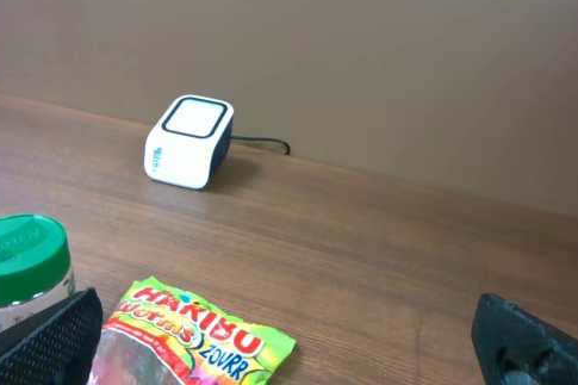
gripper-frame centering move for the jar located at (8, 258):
17 cm left and 8 cm down
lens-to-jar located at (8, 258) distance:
24 cm
